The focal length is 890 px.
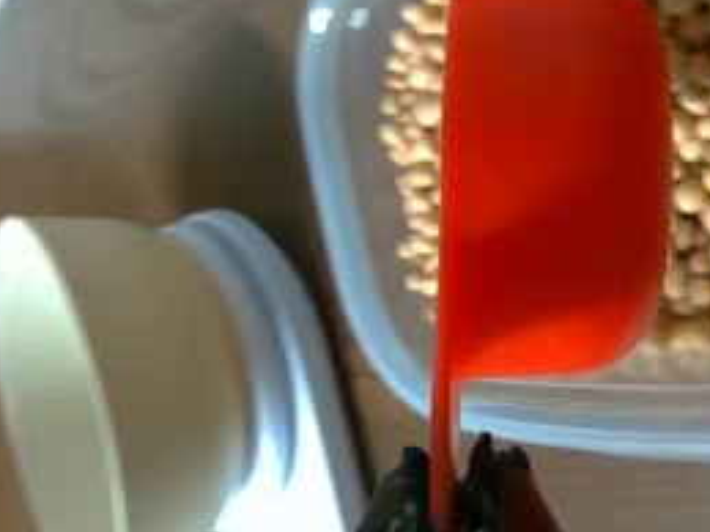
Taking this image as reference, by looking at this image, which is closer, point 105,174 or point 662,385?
point 662,385

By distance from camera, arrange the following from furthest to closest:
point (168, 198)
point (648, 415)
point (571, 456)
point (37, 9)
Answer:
point (37, 9)
point (168, 198)
point (571, 456)
point (648, 415)

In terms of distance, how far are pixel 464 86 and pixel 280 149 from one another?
0.300 meters

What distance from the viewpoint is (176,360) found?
348mm

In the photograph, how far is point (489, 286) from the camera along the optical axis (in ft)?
0.310

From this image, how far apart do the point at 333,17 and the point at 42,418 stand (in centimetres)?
32.2

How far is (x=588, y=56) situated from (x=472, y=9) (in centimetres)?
1.4

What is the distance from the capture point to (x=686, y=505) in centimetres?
24.3

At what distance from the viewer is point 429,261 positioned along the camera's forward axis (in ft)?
0.736

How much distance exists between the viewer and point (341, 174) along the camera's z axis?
22.8 centimetres

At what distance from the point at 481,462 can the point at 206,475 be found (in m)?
0.286

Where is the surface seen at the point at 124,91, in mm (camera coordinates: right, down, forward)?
(-136, -104, 537)

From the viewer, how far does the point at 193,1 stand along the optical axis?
0.436 metres

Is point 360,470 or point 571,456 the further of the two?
point 360,470

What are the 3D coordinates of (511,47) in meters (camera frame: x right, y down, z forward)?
(0.018, -0.025, 0.099)

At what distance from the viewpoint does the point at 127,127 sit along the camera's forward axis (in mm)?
543

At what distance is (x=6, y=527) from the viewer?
1114 millimetres

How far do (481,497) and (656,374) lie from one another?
0.095 m

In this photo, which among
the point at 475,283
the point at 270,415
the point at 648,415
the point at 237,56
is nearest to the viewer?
the point at 475,283

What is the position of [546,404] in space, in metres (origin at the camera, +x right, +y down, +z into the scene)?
(0.039, 0.028, 0.180)

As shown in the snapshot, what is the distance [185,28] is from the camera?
1.480 feet

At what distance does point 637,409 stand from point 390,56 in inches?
4.28

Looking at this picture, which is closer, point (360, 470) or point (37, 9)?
point (360, 470)
